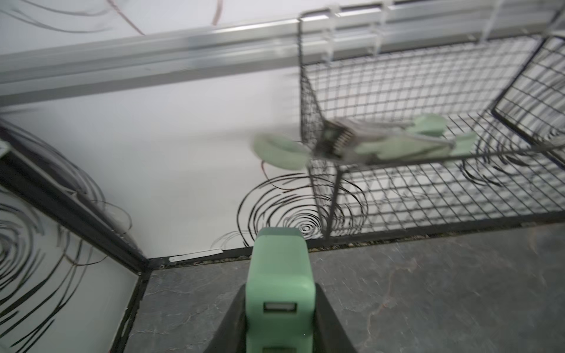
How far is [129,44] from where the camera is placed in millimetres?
199

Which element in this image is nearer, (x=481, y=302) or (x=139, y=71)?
(x=139, y=71)

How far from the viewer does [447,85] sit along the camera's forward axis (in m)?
0.270

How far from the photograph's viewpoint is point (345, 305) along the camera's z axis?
396 mm

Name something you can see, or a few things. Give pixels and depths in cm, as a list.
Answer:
- green plug [279, 268]: 7.5 cm

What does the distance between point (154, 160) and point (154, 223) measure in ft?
0.586

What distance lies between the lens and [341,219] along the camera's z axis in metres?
0.488

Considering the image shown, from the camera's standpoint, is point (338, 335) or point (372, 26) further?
point (372, 26)

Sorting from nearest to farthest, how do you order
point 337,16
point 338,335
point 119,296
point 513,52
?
point 338,335 < point 337,16 < point 513,52 < point 119,296

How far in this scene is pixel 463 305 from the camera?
0.378 m

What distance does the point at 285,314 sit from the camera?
0.071 metres

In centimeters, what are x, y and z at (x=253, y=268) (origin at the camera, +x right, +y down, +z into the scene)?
(-1.1, 3.2, 7.7)

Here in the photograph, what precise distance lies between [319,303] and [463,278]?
51.3 cm

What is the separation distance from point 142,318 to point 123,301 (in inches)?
3.51

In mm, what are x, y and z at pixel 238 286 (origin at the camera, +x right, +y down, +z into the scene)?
(-93, 223, 438)

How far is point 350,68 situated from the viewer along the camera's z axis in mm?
229

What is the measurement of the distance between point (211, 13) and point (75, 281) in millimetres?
496

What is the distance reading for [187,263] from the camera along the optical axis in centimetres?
50.3
